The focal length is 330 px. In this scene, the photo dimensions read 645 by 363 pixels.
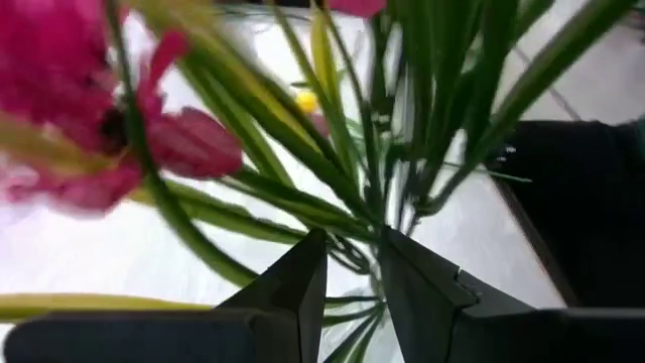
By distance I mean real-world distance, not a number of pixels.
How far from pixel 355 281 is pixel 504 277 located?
0.18m

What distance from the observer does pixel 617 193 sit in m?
0.58

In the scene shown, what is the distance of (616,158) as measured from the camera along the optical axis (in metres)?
0.63

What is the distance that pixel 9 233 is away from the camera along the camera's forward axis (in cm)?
31.4

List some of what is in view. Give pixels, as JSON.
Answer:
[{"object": "green stems", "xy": [352, 218]}]

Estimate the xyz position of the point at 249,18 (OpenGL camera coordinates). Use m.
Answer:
(-0.146, 0.320, -0.624)

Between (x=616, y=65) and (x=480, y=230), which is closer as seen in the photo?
(x=480, y=230)

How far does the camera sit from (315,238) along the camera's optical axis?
0.313 ft

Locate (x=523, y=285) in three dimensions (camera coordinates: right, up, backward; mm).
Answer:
(225, -115, -368)

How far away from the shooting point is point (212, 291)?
31.2 centimetres

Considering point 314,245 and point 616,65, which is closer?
point 314,245

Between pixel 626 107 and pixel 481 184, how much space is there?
305.7 centimetres

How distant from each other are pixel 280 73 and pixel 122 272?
37.2cm

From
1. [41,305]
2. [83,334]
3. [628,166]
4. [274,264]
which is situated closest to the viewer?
[83,334]

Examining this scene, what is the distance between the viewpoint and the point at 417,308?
2.91 inches

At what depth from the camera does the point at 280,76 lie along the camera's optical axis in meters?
0.53

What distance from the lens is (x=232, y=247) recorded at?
1.122ft

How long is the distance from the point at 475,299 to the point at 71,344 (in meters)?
0.06
